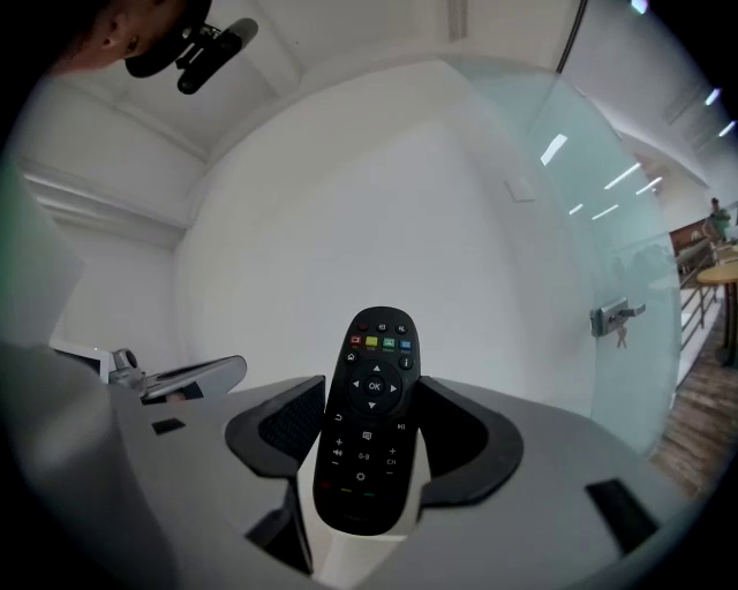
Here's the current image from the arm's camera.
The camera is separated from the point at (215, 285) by 759 mm.
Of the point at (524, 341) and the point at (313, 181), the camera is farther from the point at (313, 181).
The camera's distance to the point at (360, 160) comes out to 568 mm.
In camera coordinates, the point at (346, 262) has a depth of 558 mm.
